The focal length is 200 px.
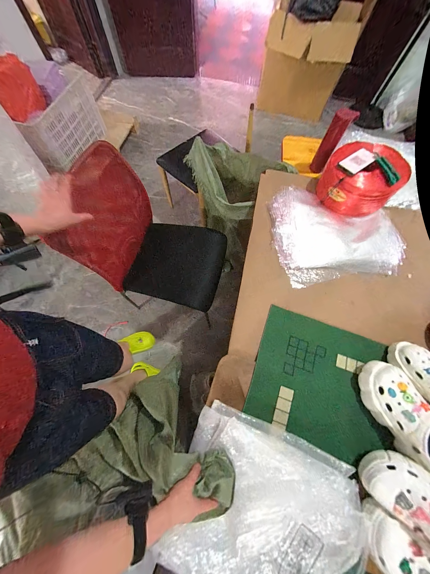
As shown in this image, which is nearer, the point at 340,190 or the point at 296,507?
the point at 296,507

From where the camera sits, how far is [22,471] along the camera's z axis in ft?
1.304

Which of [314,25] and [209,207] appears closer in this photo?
[209,207]

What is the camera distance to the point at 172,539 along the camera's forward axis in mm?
447

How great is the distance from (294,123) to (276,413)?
275.2 centimetres

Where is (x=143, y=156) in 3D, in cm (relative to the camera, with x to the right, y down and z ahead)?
(-69.7, -128.2, 192.2)

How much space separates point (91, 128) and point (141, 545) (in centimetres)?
227.3

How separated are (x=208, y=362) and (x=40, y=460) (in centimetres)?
87.1

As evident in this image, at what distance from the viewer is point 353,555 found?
0.416 meters

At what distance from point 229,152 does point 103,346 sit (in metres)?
1.060

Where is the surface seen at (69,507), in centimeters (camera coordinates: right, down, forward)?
(-42.6, 64.5, 57.6)

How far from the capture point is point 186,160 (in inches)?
39.52

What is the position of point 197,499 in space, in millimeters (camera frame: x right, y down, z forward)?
(-39, 475, 439)

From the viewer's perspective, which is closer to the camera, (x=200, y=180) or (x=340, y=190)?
(x=340, y=190)

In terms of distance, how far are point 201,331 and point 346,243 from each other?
0.956 m

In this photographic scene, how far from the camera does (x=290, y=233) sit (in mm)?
726

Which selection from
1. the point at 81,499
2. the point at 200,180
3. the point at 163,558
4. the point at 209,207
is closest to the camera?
the point at 163,558

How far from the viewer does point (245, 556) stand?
0.435 metres

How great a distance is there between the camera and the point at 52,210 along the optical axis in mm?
1330

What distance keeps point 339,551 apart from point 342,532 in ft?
0.113

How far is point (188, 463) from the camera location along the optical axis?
473 mm

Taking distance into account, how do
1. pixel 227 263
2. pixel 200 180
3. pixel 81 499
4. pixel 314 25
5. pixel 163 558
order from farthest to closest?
pixel 314 25, pixel 227 263, pixel 200 180, pixel 81 499, pixel 163 558

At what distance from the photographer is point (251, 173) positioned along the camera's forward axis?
1.057m
